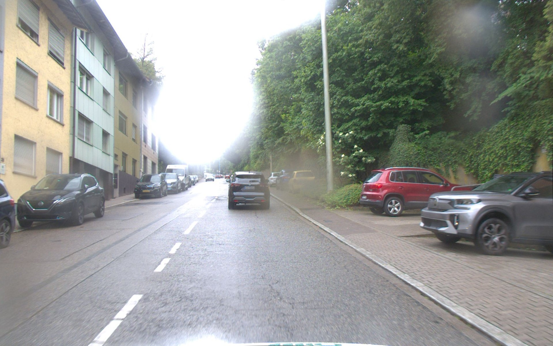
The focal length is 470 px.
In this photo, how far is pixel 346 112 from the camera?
69.7 feet

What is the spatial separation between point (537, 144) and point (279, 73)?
85.8 feet

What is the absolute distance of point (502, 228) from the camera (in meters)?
8.61

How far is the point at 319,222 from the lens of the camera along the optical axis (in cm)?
1497

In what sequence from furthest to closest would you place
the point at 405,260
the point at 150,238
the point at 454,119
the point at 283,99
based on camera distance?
the point at 283,99, the point at 454,119, the point at 150,238, the point at 405,260

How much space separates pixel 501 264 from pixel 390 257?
1844 mm

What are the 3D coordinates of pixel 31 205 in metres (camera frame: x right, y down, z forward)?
(-7.56, 1.02, 14.08)

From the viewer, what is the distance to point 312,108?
22.3m

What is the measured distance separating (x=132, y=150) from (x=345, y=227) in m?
27.5

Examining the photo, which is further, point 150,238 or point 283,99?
point 283,99

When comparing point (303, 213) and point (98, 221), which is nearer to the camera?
point (98, 221)

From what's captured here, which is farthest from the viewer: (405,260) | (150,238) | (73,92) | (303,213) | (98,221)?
(73,92)

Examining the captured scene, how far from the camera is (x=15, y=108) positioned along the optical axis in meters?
17.7

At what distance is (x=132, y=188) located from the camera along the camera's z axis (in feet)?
122

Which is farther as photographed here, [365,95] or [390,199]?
[365,95]

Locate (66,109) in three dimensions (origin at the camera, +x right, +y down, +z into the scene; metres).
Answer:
(-10.61, -2.83, 22.98)

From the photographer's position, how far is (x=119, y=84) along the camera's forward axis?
33461 millimetres

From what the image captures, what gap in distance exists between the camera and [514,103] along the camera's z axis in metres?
16.8

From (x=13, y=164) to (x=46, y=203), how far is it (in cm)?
449

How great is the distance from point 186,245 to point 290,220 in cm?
624

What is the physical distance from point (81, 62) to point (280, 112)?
26.6 m

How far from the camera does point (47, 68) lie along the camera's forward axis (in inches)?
820

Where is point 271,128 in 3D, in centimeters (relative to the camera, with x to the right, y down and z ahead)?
(-103, -445, 5218)
